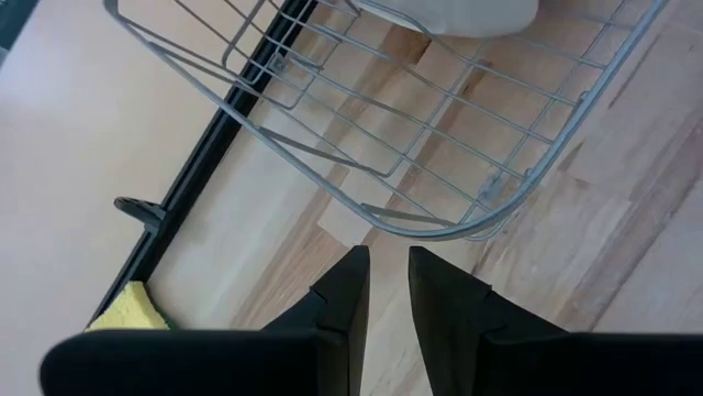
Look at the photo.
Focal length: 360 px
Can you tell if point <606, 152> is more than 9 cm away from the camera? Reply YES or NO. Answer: YES
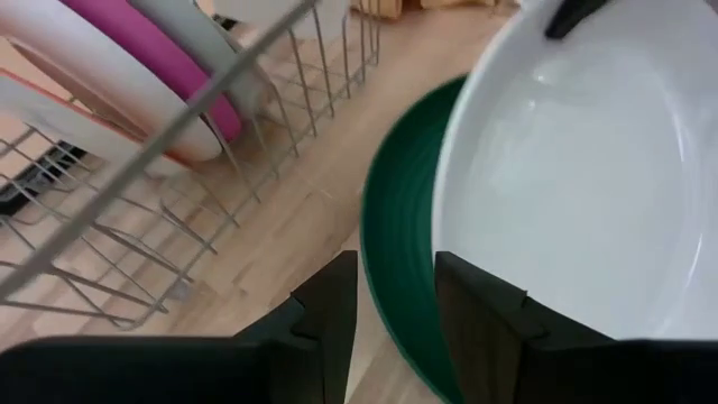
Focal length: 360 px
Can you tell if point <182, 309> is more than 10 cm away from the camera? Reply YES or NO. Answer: YES
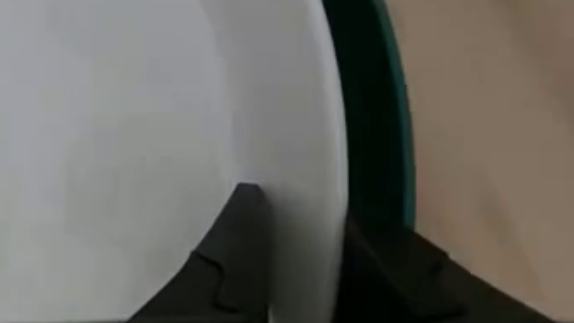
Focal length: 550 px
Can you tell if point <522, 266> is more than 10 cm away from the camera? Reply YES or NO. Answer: YES
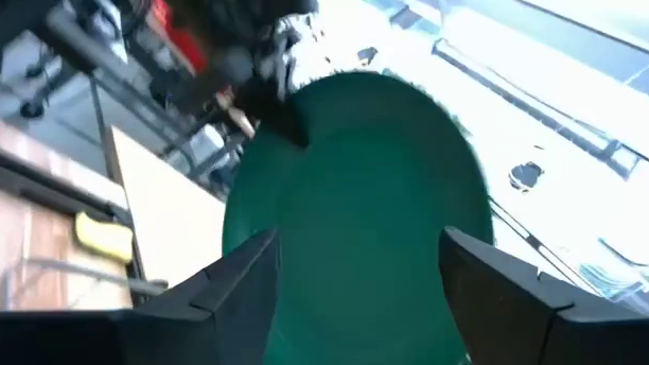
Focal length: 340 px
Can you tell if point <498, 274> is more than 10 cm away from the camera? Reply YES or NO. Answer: NO
